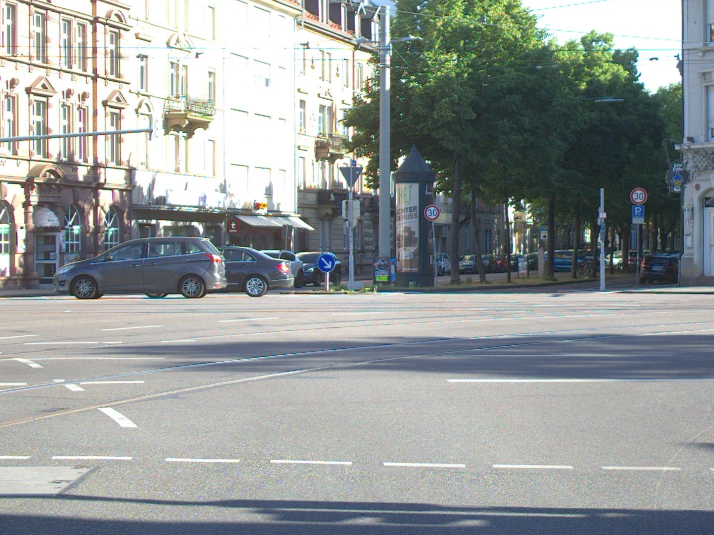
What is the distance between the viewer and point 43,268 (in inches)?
2670

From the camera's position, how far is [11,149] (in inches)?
2595

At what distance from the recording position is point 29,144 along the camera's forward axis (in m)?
67.3

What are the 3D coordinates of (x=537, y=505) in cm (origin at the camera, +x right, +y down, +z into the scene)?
(101, 132, 948)

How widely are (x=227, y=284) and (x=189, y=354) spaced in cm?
2409

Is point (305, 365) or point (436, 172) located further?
point (436, 172)

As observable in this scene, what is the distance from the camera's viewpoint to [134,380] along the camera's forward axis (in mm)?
16755

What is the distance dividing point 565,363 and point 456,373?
75.9 inches

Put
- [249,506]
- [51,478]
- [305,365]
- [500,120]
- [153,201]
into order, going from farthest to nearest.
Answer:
[153,201]
[500,120]
[305,365]
[51,478]
[249,506]

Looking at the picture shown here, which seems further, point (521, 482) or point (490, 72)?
point (490, 72)

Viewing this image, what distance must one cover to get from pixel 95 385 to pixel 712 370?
6716 millimetres

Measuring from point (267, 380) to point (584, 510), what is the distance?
785 centimetres

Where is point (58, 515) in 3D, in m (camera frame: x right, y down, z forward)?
(-1.54, 1.27, 8.78)

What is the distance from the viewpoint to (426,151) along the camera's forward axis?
65523 millimetres

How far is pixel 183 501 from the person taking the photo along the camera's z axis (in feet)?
30.9

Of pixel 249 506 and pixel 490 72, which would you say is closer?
pixel 249 506

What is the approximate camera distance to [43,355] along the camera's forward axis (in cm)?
2018

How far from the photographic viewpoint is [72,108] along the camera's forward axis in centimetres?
7035

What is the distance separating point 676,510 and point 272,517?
225 centimetres

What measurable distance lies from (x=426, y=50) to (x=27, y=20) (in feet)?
52.0

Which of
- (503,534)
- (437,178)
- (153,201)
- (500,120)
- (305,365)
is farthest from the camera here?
(153,201)

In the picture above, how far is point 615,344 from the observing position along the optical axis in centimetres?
2243

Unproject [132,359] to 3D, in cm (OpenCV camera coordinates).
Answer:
(-258, 105, 1958)
